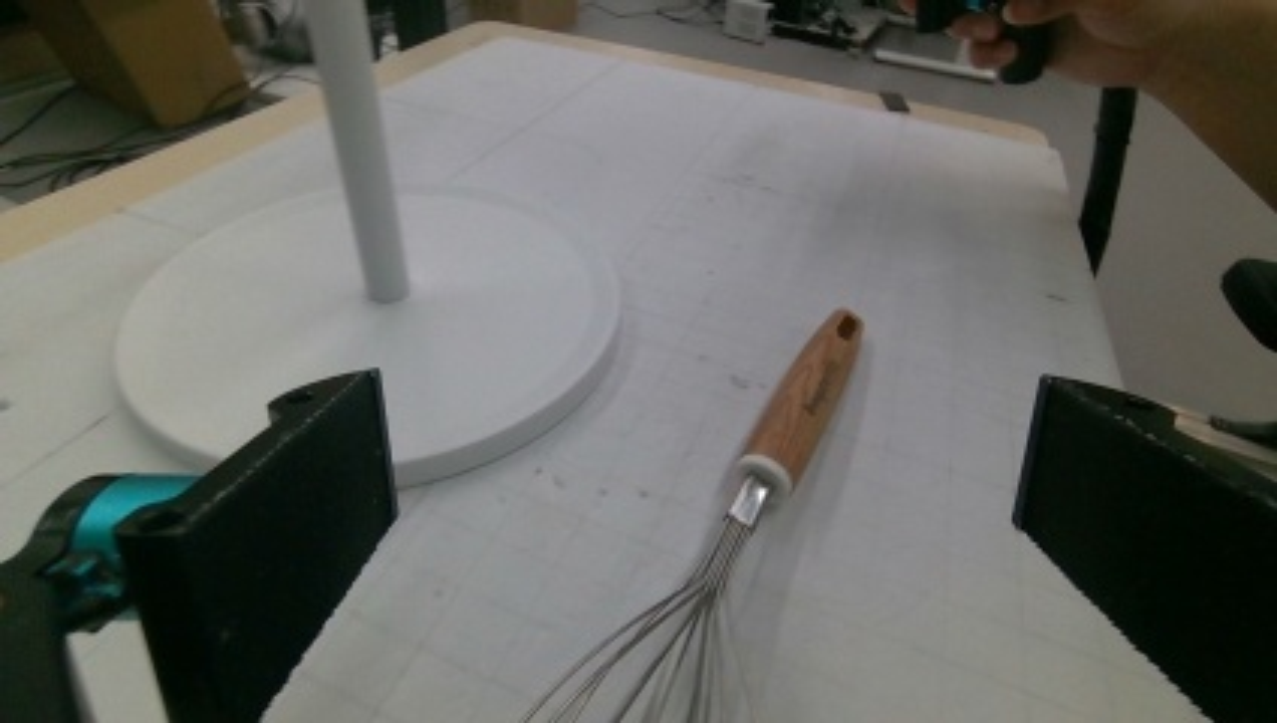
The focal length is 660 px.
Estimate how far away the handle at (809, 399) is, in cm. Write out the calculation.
Actual size ≈ 2.1 cm
Edges: (781, 384), (831, 411)
Size in the image = √((831 - 781)² + (411 - 384)²) = 57 px
Distance = focal length × actual size / size in the image = 660 × 2.1 / 57 = 24.3 cm
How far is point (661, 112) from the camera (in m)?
0.506
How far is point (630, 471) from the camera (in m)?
0.239
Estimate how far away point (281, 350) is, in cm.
25.8
